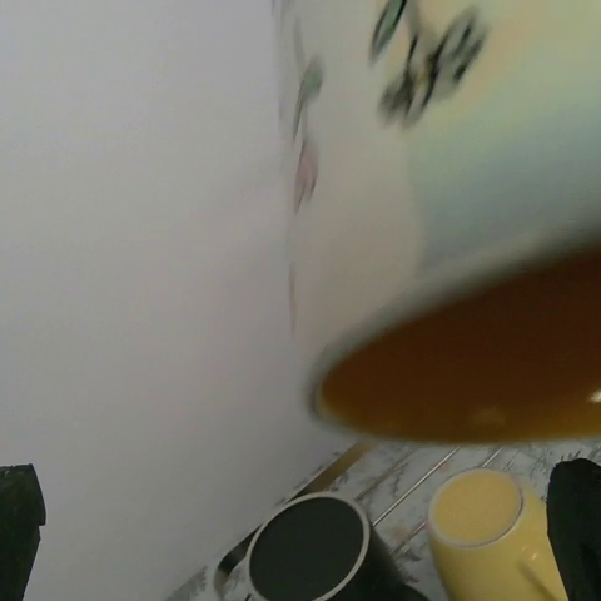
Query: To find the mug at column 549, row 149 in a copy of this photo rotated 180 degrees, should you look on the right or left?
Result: left
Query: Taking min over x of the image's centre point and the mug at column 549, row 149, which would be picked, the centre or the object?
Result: the centre
